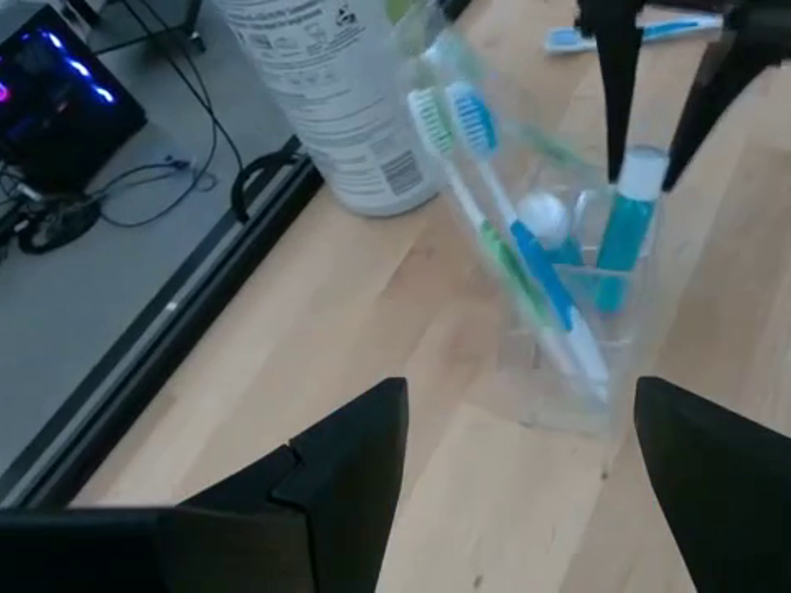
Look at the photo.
To shift a zoomed-in viewing window from the toothbrush at pixel (473, 117) over to the white cap at pixel (646, 163), would the window move left or right?
=> right
Would packing the white cap at pixel (646, 163) away shrink the tally of items right of the gripper in the camera's view?
=> yes
